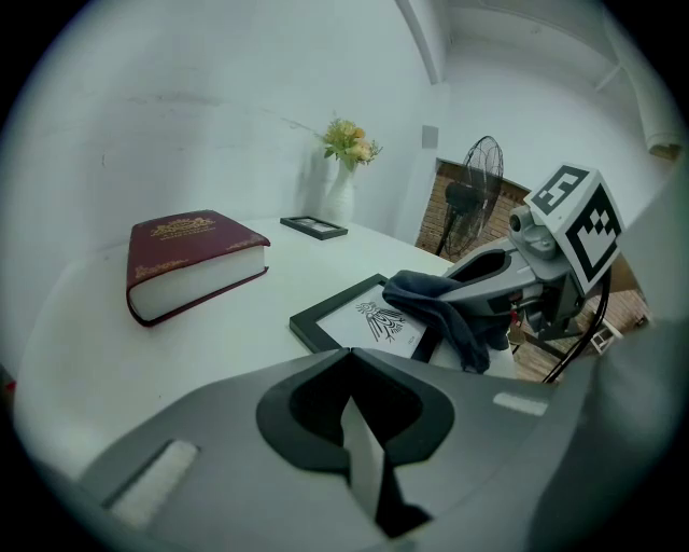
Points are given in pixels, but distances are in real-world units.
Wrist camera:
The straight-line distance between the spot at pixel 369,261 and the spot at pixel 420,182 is 62 in.
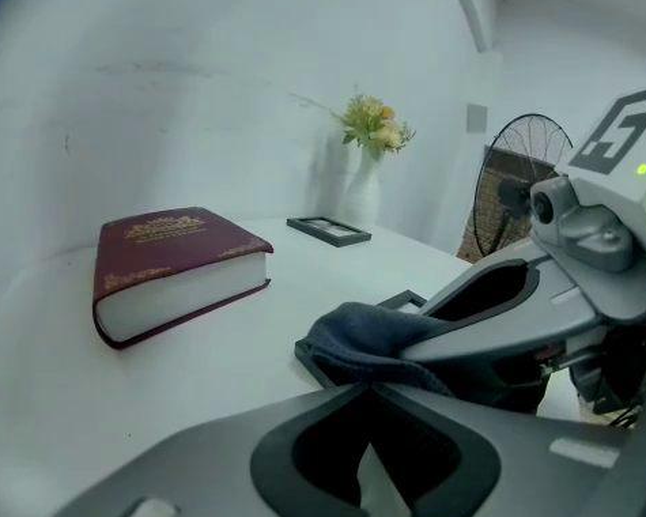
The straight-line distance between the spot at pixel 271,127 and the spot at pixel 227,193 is 7 in.
